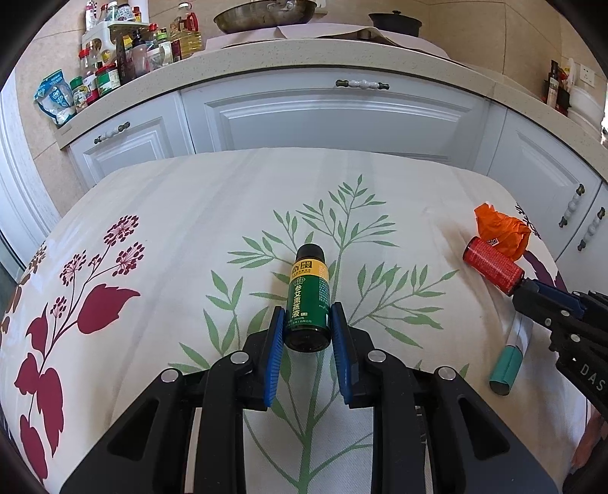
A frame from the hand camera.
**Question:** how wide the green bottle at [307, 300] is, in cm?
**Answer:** About 2.2 cm

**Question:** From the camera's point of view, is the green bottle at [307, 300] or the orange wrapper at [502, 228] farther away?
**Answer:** The orange wrapper

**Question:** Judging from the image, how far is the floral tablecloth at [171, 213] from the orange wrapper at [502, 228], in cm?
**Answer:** About 31.4 cm

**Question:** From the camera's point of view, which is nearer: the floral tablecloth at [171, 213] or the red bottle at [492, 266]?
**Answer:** The red bottle

